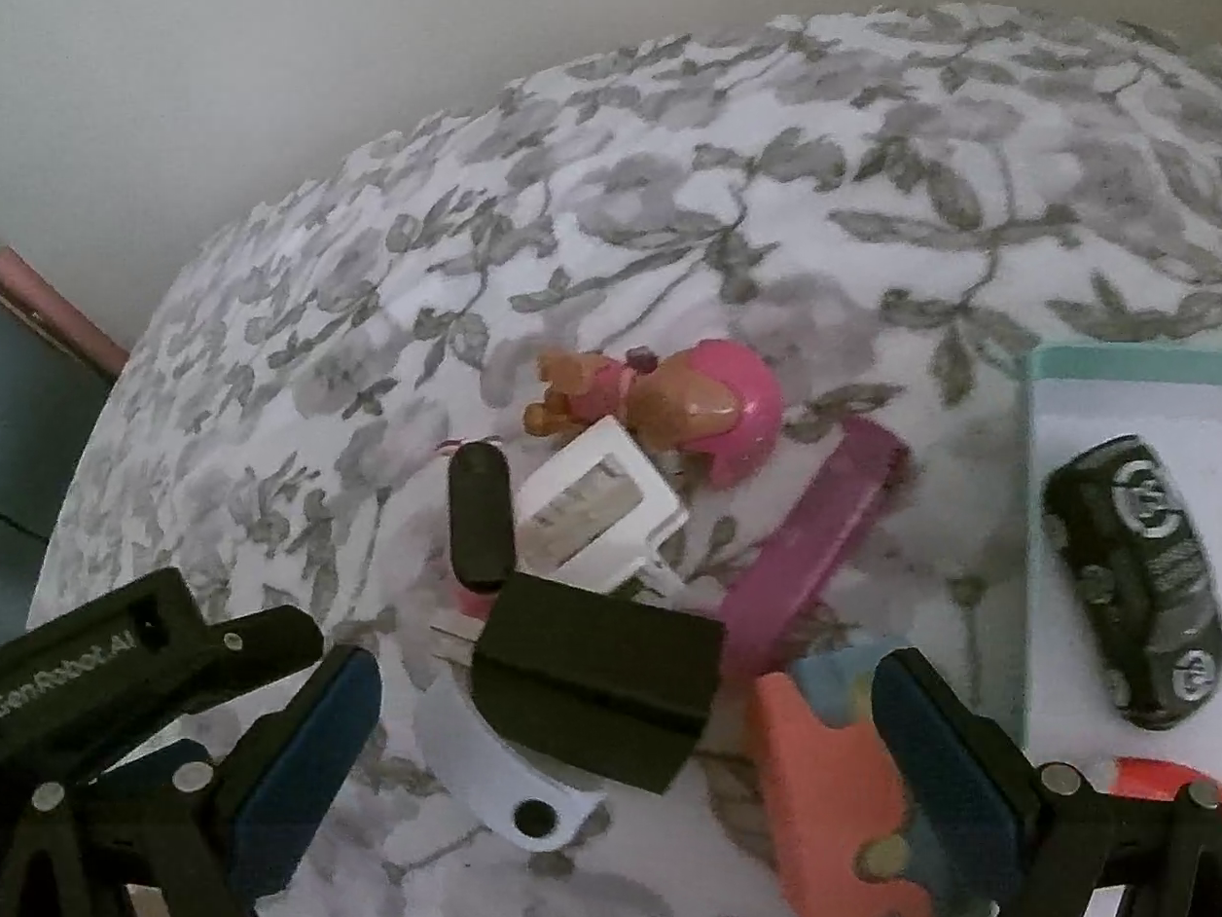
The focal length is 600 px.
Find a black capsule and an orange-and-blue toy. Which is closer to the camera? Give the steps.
Black capsule: pixel (480, 515), depth ≈ 15.0 cm
Orange-and-blue toy: pixel (835, 802), depth ≈ 10.7 cm
Comparison: 10.7 < 15.0
Closer: orange-and-blue toy
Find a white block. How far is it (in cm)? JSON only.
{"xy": [601, 505], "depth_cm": 15.7}
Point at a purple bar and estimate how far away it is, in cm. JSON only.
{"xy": [825, 539], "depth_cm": 14.6}
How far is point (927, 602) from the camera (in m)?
0.135
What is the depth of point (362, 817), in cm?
16.8
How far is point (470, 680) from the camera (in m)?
0.121
